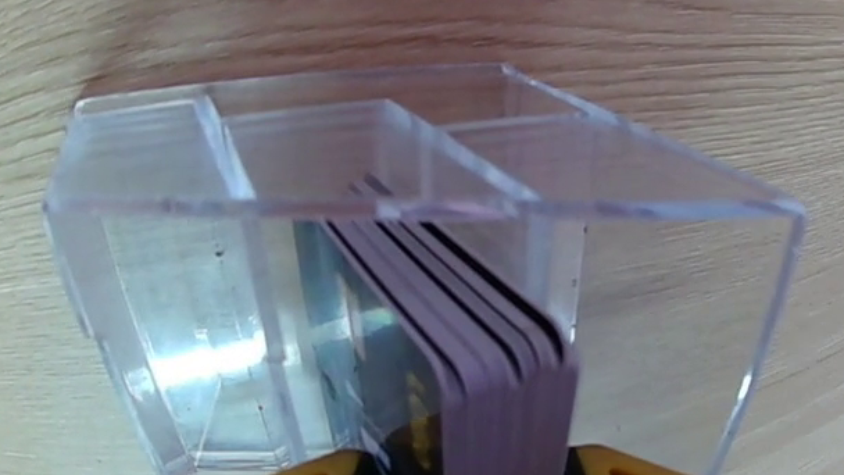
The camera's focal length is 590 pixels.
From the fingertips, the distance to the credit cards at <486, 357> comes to 0.038 m.
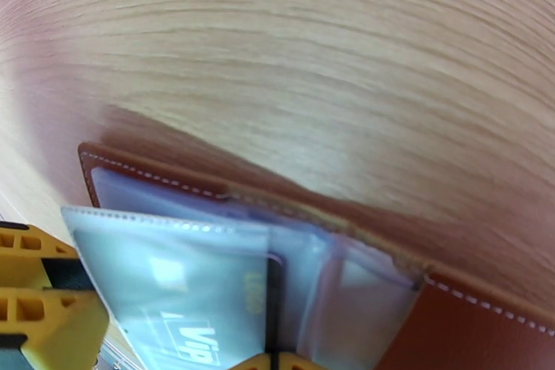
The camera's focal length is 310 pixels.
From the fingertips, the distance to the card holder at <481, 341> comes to 0.062 m.
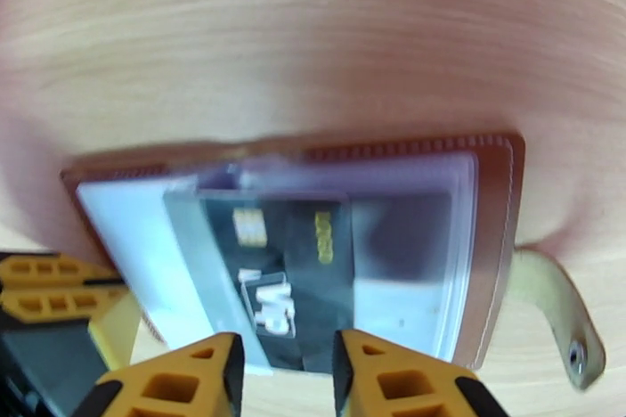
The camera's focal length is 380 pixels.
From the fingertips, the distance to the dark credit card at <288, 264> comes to 0.025 m.
